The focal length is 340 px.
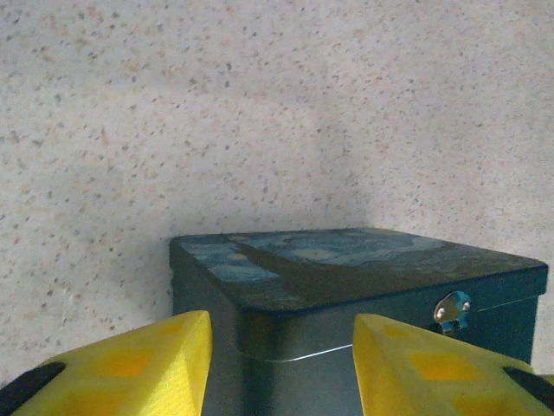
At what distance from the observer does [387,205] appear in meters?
0.290

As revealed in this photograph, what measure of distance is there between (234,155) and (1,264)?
0.452 feet

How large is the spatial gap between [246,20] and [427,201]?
22.1 cm

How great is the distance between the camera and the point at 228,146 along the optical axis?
0.220 metres

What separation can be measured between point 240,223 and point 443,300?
133 millimetres

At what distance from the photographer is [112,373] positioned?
66 millimetres

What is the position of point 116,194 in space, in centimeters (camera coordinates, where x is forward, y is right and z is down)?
(19.0, -9.1, -0.7)

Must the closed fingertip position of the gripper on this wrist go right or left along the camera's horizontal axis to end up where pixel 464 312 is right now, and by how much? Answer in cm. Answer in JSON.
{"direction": "right", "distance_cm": 7.7}

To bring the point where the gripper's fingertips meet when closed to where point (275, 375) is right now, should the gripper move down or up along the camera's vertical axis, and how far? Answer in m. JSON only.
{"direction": "down", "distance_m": 0.018}

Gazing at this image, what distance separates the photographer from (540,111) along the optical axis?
0.402 m

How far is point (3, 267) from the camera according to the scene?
0.167 meters

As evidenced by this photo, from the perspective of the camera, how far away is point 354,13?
261 mm

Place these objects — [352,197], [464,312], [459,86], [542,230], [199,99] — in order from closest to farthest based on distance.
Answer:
1. [464,312]
2. [199,99]
3. [352,197]
4. [459,86]
5. [542,230]

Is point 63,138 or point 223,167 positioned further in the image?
point 223,167

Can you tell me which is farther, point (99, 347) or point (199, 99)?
point (199, 99)

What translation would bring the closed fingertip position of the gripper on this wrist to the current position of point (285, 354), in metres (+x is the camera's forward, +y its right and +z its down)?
(0.007, 0.001, 0.009)

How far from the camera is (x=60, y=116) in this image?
17.5 cm

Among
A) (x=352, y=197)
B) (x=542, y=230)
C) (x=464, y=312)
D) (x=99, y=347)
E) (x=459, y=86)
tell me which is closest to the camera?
(x=99, y=347)

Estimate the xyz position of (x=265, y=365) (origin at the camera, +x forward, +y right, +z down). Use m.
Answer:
(0.104, -0.004, 0.049)

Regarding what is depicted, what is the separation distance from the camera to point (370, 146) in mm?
277

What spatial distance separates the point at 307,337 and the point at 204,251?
0.081m

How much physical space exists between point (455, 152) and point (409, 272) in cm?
23.7

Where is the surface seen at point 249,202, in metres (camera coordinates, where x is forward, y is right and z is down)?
(0.229, -0.018, -0.004)

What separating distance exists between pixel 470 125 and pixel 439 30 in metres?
0.097

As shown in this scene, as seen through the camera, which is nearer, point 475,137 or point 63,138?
point 63,138

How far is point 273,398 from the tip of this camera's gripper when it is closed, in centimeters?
2.9

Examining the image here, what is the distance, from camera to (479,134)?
34.7 centimetres
